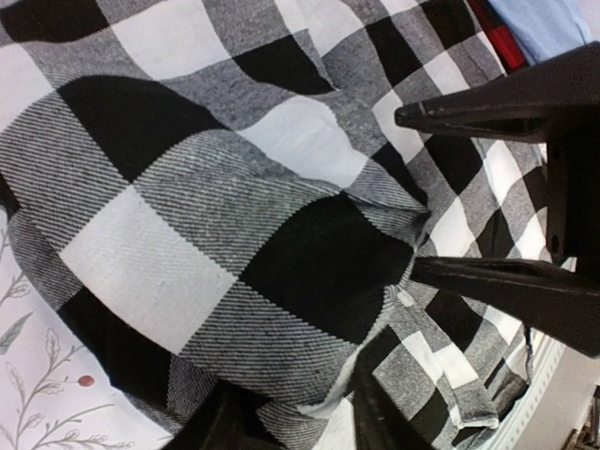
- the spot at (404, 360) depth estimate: 147 millimeters
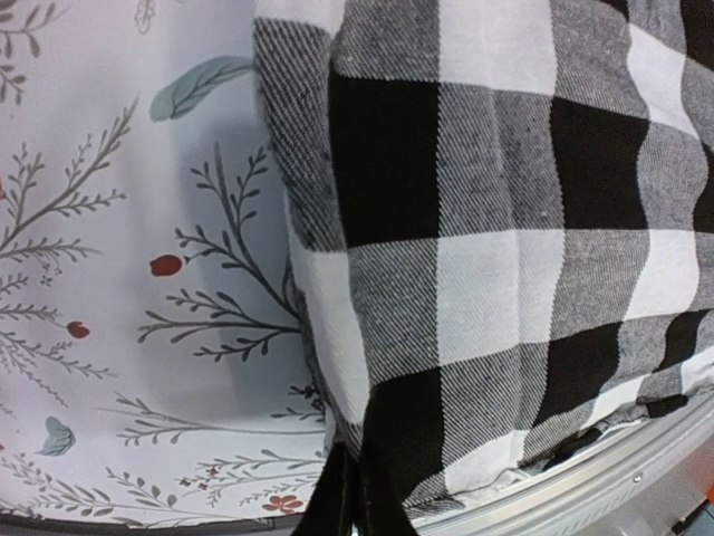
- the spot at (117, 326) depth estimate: 91 millimeters
